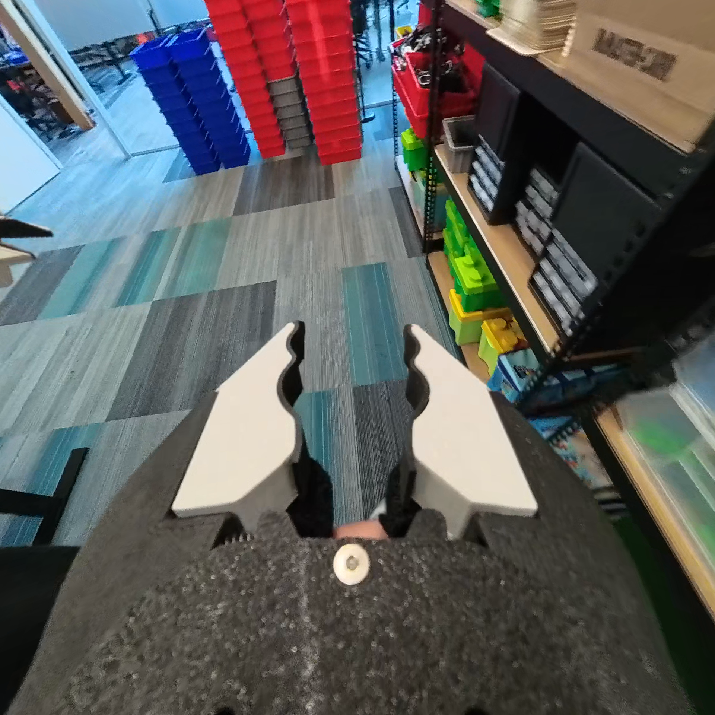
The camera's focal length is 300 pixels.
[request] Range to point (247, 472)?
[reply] Approx. 6.8 centimetres
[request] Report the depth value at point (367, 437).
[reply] Approx. 141.4 centimetres
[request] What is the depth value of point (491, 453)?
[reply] Approx. 7.3 centimetres
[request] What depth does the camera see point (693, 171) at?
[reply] Approx. 38.0 centimetres
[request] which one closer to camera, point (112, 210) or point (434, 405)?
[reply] Point (434, 405)
